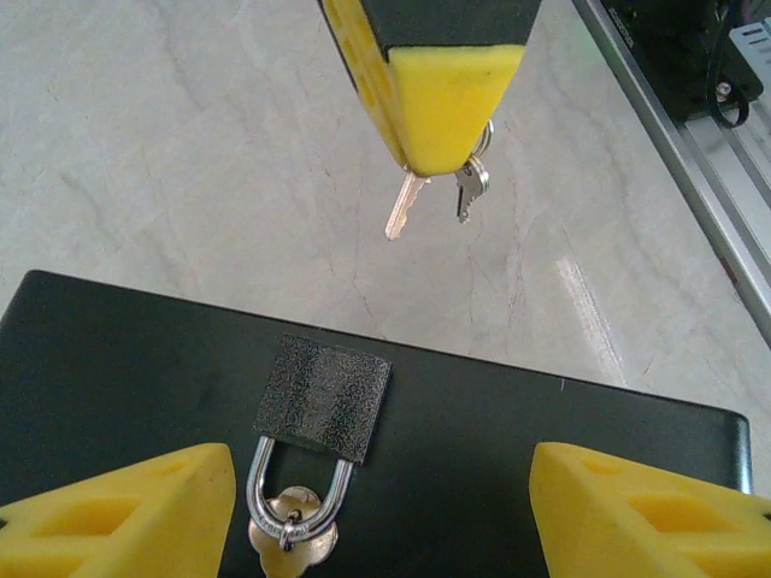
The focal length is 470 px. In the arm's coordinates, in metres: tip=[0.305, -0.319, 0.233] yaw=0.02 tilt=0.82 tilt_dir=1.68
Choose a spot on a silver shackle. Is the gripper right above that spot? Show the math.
Silver shackle: pixel (299, 482)
Going straight down, the gripper lands at: (396, 469)
Gap right in the picture ≈ -0.027 m
Gap up in the picture ≈ -0.003 m
Picture right, in the arm's axes = (cos(yaw), sin(yaw)) = (cos(0.02), sin(0.02)) = (1.000, 0.020)
Picture up, in the arm's axes = (-sin(yaw), cos(yaw)) = (-0.020, 1.000)
Move = gap right × picture right + gap up × picture up = -0.027 × (1.000, 0.020) + (-0.003) × (-0.020, 1.000) = (-0.027, -0.004) m
Target = tip + move = (0.305, -0.319) + (-0.027, -0.004) = (0.278, -0.323) m
Length of the move = √((-0.027)² + (-0.004)²) = 0.027 m
Lined up (within 0.02 m)? 0.027 ≥ 0.02, so no
